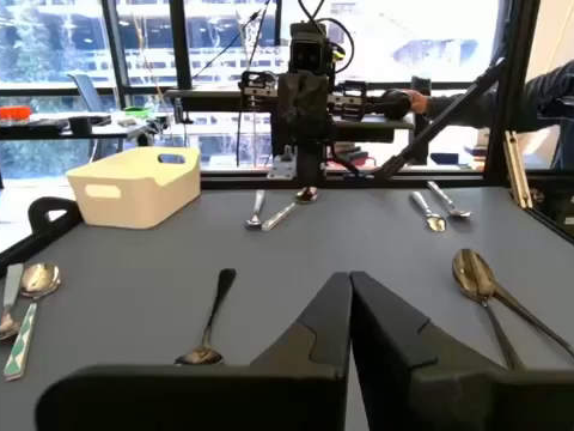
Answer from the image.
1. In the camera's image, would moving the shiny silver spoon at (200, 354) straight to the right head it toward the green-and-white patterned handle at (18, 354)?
no
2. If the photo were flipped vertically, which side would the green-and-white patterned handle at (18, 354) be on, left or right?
left
